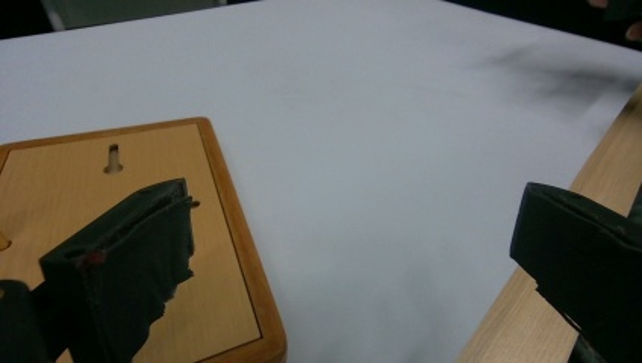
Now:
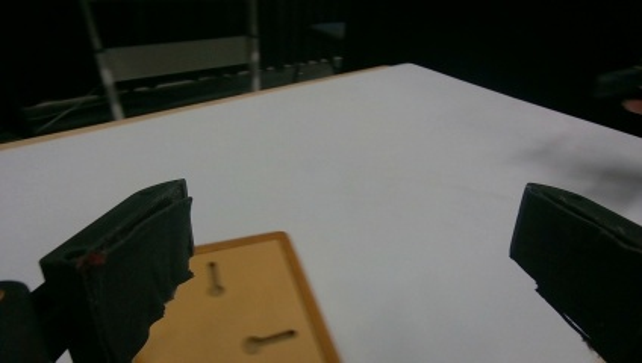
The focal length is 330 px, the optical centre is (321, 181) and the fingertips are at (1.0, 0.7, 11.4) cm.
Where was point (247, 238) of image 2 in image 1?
[162, 122]
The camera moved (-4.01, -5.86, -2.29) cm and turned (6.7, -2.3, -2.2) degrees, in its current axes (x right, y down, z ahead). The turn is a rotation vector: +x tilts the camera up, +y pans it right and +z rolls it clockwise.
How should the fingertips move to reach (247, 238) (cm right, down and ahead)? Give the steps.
In image 1: (162, 122)
Lens distortion: small
Corrected for the turn = (162, 122) rotated by (-6.7, 2.3, 2.2) degrees = (182, 156)
Disparity in y = 156 - 238 = -82 px
Pixels from centre = 156 - 181 = -25 px
Depth = (focal length * move down - pixels from centre * move ahead) / disparity = (330 * (-5.86) - (-25) * (-2.29)) / (-82) = (-1933.8 - 57.25) / (-82) = -1991.05 / (-82) = 24.3 cm
Right of the camera = (x - centre x) * depth / focal length = (247 - 321) * 24.3 / 330 = -5.4 cm
Down from the camera = (y - centre y) * depth / focal length = (238 - 181) * 24.3 / 330 = 4.2 cm
From the fingertips = (right, down, depth) - fingertips = (-5.4, 4.2, 24.3) - (1.0, 0.7, 11.4) = (-6.4, 3.5, 12.9) cm
Is that point where the fingertips would close? no
